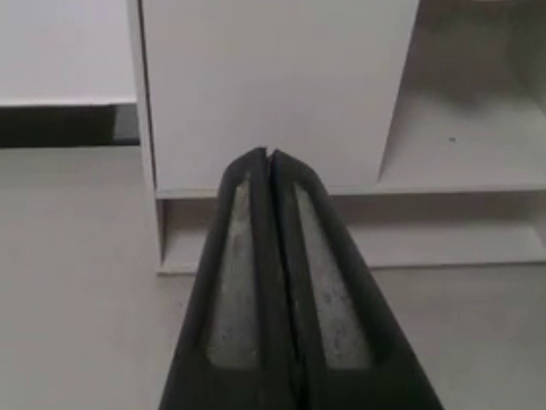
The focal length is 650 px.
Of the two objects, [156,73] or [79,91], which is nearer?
[156,73]

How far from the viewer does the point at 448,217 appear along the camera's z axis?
867 millimetres

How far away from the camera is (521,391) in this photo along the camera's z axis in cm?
72.3

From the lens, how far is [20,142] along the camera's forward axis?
923 mm

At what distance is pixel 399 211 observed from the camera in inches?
34.23

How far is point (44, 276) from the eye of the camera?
2.534 ft

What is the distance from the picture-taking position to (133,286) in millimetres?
772

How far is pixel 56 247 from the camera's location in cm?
80.5

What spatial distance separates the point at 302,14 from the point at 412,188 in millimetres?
257

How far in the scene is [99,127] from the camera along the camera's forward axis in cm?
92.4

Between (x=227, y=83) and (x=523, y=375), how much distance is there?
0.456 m

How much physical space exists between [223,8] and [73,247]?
404 mm

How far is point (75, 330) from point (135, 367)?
86 millimetres

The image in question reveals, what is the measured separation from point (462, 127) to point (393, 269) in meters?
0.192

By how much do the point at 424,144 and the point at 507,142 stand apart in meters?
0.099

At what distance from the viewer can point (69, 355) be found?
0.701m

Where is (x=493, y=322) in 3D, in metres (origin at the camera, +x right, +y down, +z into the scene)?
(0.256, 0.137, 0.784)

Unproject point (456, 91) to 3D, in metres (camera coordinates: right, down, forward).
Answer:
(0.232, -0.145, 0.853)

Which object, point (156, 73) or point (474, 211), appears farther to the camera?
point (474, 211)

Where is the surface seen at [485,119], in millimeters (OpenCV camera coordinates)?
(258, -105, 818)
